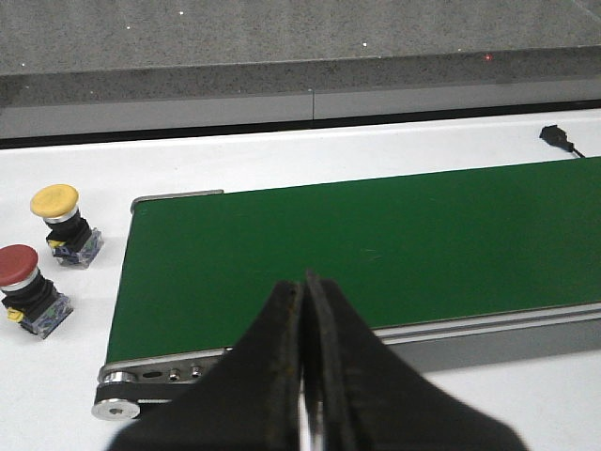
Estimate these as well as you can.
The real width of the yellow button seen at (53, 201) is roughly 3.6 cm.
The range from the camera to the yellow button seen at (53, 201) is 39.2 cm.
